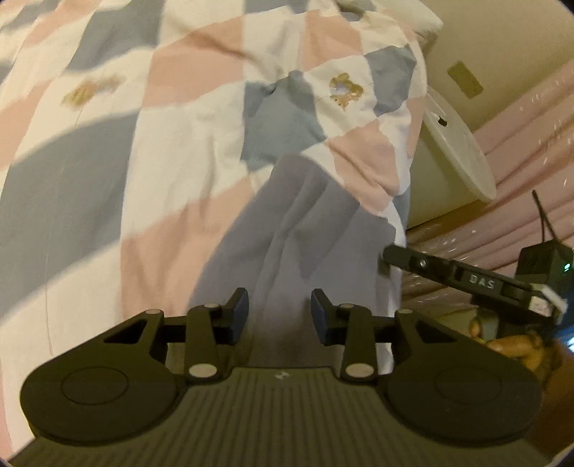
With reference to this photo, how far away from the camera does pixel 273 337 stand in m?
0.173

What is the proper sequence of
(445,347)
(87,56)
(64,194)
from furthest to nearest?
1. (87,56)
2. (64,194)
3. (445,347)

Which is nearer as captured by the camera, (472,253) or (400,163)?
(400,163)

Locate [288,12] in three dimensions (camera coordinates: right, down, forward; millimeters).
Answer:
(9, -334, 312)

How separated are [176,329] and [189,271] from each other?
10.0 centimetres

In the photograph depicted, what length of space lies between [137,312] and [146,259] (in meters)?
0.038

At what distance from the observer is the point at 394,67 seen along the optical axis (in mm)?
387

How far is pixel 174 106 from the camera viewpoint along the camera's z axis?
243mm

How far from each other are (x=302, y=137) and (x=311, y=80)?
107 millimetres

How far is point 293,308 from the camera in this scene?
186 millimetres

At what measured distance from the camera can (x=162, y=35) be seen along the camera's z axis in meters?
0.259

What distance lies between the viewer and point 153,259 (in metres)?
0.177

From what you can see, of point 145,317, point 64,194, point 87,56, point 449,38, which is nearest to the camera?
point 145,317

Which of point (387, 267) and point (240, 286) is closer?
point (240, 286)

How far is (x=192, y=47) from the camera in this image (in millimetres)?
276

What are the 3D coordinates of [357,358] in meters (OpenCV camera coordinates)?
(0.021, 0.035, 0.066)

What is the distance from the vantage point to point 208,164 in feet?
0.767

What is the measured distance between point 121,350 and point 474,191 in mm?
842

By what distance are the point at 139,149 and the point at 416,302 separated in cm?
91.6

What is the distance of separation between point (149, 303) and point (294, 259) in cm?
11.1

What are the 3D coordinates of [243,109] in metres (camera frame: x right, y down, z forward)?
(-0.044, -0.134, 0.277)

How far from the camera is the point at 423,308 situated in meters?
0.819

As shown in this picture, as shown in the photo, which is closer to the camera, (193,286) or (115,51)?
(193,286)
